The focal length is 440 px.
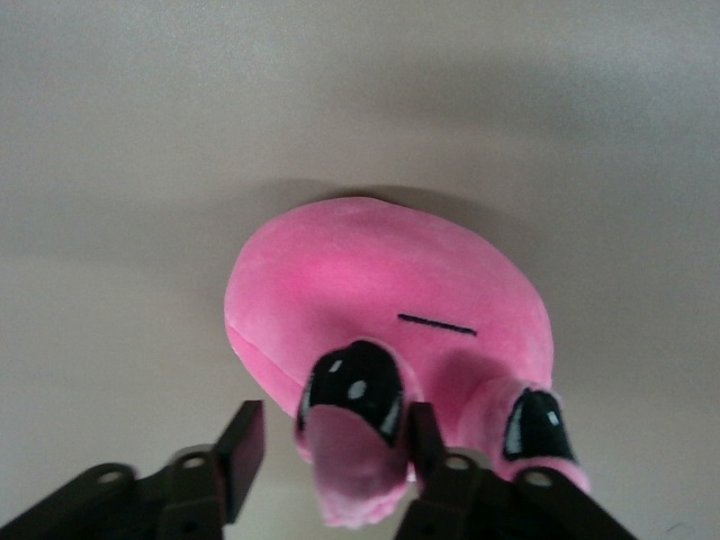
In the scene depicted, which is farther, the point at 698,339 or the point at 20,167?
the point at 698,339

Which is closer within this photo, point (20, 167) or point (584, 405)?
point (20, 167)

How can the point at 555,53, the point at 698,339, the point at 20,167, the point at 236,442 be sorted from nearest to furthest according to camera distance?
the point at 236,442 → the point at 555,53 → the point at 20,167 → the point at 698,339

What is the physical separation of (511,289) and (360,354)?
0.263 ft

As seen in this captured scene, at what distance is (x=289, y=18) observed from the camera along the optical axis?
23.3 centimetres

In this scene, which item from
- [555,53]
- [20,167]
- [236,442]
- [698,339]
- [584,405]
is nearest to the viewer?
[236,442]

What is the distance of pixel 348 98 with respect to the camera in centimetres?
25.1

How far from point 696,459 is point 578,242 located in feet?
0.840

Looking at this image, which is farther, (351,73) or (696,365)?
(696,365)

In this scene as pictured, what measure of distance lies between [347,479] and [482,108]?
0.213 metres

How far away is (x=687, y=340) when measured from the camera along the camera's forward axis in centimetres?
32.5

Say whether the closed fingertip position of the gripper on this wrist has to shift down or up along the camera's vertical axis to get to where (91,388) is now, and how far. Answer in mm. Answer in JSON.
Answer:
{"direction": "down", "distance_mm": 31}

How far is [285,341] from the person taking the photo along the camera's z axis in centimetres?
18.9

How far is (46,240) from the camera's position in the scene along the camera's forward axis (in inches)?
11.58

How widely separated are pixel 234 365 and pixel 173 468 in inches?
9.24

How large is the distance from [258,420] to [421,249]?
0.318ft

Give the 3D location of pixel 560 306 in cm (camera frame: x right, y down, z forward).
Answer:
(14.2, 2.3, 31.3)

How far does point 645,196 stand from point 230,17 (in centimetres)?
27.0

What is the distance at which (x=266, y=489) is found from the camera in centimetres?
40.8

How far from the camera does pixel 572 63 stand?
241 millimetres

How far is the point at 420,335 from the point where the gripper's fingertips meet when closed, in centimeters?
5.3

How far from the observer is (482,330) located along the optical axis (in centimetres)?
18.1

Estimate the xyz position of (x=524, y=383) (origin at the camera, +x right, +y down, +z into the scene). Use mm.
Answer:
(60, 40, 160)

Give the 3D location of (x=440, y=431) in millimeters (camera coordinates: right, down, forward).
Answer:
(23, 48, 133)

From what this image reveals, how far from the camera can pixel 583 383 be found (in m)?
0.345

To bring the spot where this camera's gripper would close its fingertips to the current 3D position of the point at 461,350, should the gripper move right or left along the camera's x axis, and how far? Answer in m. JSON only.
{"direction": "right", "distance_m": 0.051}

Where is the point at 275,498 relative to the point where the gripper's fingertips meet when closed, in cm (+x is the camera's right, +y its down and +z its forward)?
(-7.4, 15.2, 25.0)
